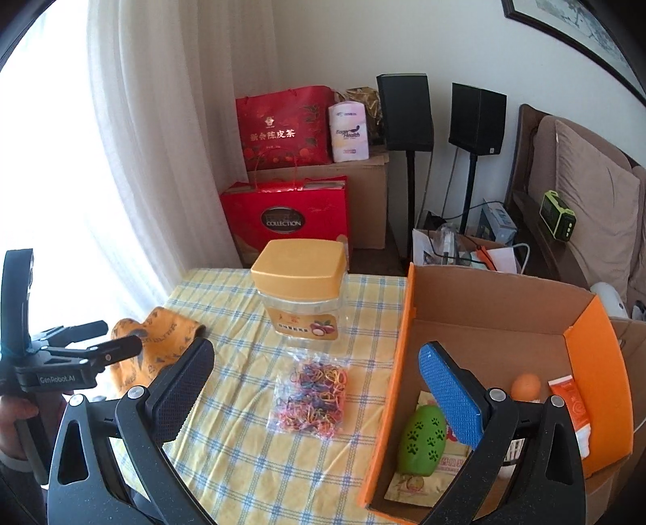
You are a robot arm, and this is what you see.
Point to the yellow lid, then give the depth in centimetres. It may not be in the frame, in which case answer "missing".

(301,291), 23.3 cm

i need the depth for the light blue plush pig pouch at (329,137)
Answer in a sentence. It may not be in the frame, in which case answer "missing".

missing

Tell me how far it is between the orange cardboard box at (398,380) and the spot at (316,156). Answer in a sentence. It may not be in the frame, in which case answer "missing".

The orange cardboard box at (398,380) and the spot at (316,156) are 55.7 cm apart.

